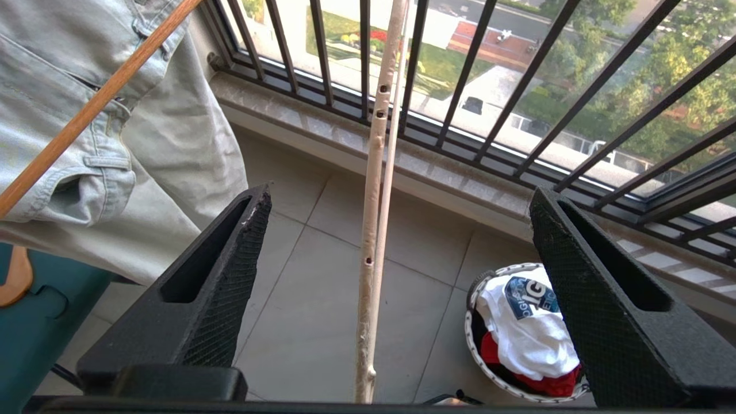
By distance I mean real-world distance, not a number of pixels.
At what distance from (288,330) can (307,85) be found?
865 millimetres

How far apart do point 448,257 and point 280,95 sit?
850 millimetres

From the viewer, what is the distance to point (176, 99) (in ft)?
2.00

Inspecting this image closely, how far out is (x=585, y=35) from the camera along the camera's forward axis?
27.46 inches

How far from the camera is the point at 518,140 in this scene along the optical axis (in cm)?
108.0

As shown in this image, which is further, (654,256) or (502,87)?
(654,256)

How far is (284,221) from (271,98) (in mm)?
465

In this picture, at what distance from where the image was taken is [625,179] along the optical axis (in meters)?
1.05

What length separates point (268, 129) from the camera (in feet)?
4.71

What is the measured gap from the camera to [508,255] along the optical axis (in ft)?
4.66

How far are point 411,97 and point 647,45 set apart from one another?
57.6 centimetres

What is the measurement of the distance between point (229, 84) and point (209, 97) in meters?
0.76

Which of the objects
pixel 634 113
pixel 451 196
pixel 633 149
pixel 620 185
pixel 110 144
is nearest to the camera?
pixel 110 144

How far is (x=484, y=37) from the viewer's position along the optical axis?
0.80 m

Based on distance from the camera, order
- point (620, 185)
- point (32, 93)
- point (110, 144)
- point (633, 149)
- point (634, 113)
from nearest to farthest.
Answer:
point (32, 93) → point (110, 144) → point (634, 113) → point (633, 149) → point (620, 185)

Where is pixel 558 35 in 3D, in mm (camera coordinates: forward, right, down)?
(705, 359, -331)

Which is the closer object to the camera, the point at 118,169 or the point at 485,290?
the point at 118,169

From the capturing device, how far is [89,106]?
0.823 feet

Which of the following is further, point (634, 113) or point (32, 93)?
point (634, 113)

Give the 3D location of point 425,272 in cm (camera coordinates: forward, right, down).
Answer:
(141.1, 21.5, 23.3)

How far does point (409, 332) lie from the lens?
1.35m

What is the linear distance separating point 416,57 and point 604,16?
0.40m

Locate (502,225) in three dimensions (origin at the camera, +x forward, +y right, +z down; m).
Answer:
(1.332, 0.477, 0.051)
